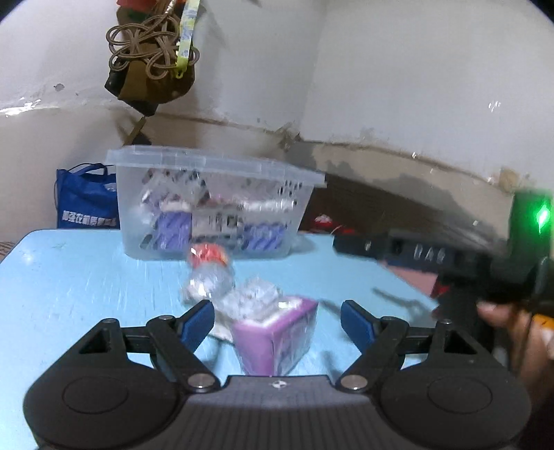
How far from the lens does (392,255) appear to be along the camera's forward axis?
164 millimetres

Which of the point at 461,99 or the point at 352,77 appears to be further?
the point at 352,77

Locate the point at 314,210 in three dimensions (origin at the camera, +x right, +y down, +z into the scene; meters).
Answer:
(0.183, -0.165, 1.222)

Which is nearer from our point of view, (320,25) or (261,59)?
(261,59)

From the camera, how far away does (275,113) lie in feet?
3.959

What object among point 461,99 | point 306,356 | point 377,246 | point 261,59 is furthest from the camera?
point 261,59

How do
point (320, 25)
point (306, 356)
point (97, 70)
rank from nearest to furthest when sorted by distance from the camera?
point (306, 356), point (97, 70), point (320, 25)

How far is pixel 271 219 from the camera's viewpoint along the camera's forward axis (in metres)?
0.334

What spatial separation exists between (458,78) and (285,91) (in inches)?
34.51

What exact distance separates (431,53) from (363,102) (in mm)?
459

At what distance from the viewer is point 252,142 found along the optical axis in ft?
3.885

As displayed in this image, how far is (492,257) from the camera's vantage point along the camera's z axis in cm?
13.1

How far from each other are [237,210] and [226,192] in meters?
0.029

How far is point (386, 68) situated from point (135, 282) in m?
1.340

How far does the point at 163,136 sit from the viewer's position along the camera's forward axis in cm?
87.2

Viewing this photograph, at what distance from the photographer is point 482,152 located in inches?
29.01

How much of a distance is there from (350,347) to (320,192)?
107.0 centimetres

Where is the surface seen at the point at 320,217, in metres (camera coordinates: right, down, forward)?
(0.199, -0.129, 1.173)

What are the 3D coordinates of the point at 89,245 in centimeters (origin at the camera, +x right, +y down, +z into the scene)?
(-25.8, 0.0, 28.7)

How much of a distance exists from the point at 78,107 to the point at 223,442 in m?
0.990

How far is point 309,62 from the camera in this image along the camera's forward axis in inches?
47.21

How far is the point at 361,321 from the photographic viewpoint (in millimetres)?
112

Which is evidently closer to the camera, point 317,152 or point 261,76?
point 261,76
